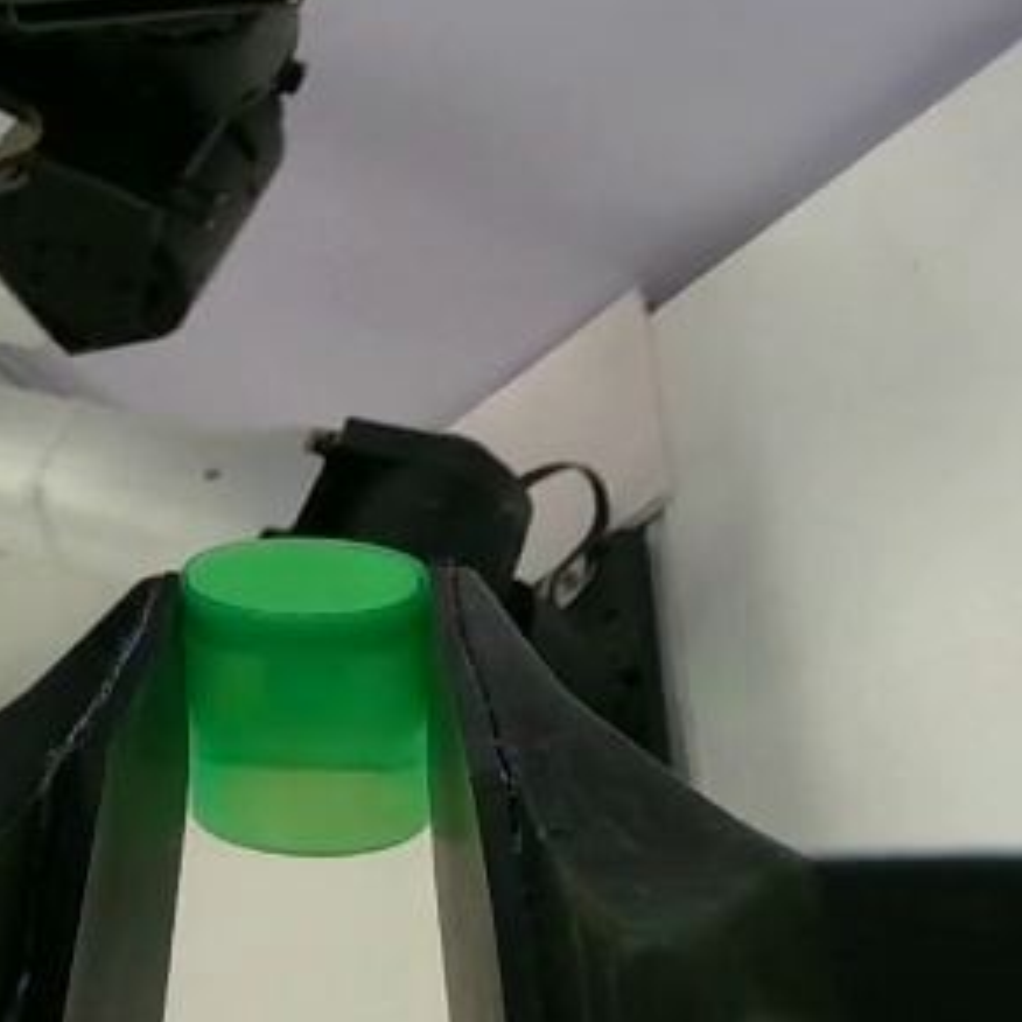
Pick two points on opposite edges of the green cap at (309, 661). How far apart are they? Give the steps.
Real size ≈ 3.1 cm
Edge pixels: (309, 540), (309, 852)
Size in pixels = 852 - 540 = 312 px
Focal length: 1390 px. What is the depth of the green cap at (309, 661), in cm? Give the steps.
Distance from the camera = focal length × real size / size in pixels = 1390 × 3.1 / 312 = 13.8 cm
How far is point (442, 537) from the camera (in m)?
0.443
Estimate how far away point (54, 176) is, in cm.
33.2
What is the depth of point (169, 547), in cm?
45.8
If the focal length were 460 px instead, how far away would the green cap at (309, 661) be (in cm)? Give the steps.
Distance from the camera = focal length × real size / size in pixels = 460 × 3.1 / 312 = 4.6 cm
